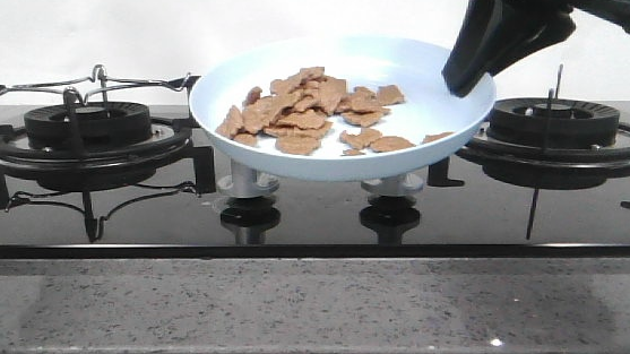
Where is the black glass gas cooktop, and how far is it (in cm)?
(552, 175), 44.8 cm
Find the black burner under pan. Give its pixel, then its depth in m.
(124, 121), 0.493 m
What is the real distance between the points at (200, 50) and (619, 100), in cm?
58.5
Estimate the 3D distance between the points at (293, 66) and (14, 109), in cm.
56.7
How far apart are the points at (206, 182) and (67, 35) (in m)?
0.371
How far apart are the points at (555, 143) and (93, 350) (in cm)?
40.8
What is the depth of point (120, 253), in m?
0.313
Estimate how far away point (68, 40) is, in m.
0.763
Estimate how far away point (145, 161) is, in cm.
47.5
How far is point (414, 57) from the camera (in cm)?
39.8
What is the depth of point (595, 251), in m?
0.309
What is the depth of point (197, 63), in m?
0.771
